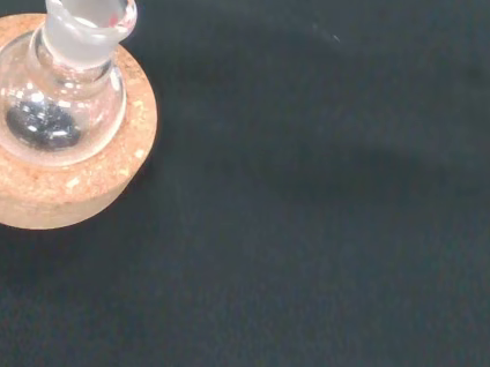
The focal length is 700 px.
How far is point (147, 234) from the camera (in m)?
0.285
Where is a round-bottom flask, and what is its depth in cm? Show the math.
Position in the image: (52, 94)
Edges: (23, 36), (123, 114)
Apparent size = √((123 − 23)² + (114 − 36)²) = 127 px
Actual size ≈ 4.4 cm
Distance from the camera = focal length × actual size / apparent size = 700 × 4.4 / 127 = 24.3 cm
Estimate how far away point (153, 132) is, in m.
0.274
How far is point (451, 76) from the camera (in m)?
0.411
